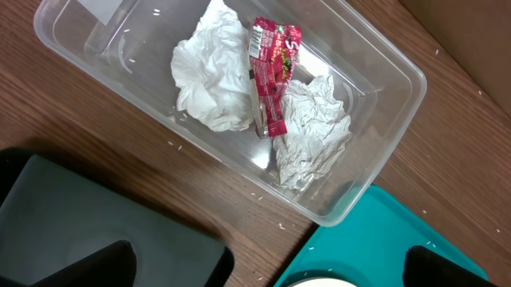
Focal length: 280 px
You're looking through the wrist camera. How would you move to aim straight at the red wrapper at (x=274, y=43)? Reply in plain English.
Roughly 0.4 centimetres right and 4.7 centimetres up.
How much distance separates the camera from the red wrapper? Reply in plain English.
I'd estimate 32.4 centimetres.
